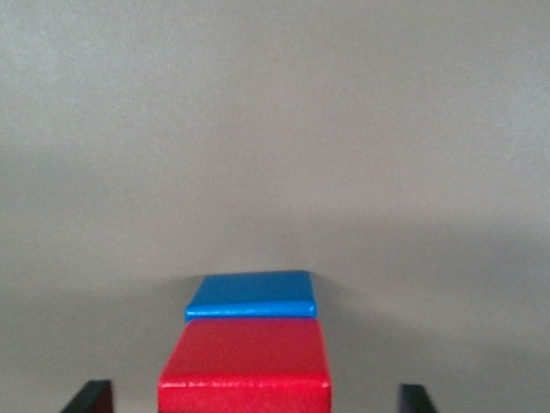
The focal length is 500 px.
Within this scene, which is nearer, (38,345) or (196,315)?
(196,315)

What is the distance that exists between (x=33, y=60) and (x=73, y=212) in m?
0.069

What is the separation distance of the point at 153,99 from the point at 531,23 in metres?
0.170

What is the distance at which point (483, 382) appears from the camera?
0.772ft

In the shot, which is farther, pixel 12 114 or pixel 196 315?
pixel 12 114

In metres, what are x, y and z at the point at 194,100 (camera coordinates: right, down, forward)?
(-0.035, -0.047, 0.223)

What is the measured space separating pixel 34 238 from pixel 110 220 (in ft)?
0.119

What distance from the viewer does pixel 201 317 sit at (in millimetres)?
183

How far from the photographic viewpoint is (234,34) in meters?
0.219

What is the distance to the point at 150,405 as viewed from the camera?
23.9 cm

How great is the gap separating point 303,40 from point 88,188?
0.116 meters

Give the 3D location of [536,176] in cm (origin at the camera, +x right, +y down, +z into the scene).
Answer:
(12.0, -1.4, 22.4)

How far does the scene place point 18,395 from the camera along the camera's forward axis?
0.240 meters

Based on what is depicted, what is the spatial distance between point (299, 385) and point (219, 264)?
10.6cm

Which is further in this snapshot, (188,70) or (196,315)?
(188,70)

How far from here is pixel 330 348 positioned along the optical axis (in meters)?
0.235

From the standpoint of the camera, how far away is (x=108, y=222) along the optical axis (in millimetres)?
229

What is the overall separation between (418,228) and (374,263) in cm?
2.6

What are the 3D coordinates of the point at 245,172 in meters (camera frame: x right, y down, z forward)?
(-0.013, -0.015, 0.226)

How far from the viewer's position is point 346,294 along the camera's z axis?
231mm

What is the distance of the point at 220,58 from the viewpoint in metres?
0.220
